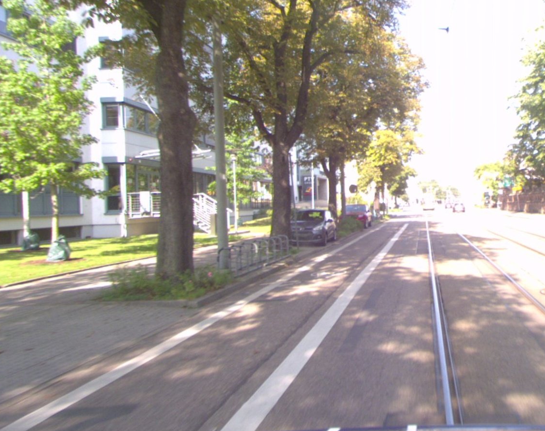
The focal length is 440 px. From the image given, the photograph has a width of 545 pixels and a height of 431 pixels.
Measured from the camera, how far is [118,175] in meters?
25.6

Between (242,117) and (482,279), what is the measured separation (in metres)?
9.63

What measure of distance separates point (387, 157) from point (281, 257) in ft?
98.0

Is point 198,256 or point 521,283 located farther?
point 198,256

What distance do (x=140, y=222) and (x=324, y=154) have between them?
1143 cm

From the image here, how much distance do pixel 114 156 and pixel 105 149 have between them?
1.68 feet

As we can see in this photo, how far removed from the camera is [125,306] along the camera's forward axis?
343 inches

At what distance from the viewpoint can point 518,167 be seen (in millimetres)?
47972

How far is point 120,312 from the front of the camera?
27.9ft

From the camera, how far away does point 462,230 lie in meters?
21.4

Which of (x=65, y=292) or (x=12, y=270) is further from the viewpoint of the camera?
(x=12, y=270)

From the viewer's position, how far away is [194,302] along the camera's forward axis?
27.7 ft

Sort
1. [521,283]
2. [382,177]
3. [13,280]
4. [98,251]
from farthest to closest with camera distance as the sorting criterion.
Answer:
[382,177] > [98,251] > [13,280] > [521,283]

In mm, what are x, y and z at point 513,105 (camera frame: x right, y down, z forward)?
(28987, -13419, 47139)

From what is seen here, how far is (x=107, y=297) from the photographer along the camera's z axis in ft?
32.3

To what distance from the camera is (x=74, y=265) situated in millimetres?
14775

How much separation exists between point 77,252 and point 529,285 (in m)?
16.2

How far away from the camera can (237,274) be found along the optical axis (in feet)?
37.9

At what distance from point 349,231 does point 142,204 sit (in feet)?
34.3

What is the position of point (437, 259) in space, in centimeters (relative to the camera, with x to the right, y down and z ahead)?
(454, 125, 1143)

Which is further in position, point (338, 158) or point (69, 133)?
point (338, 158)

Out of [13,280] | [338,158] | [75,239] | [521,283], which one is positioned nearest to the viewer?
[521,283]

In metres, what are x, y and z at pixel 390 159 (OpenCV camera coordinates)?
(10.95, -5.17, 39.22)
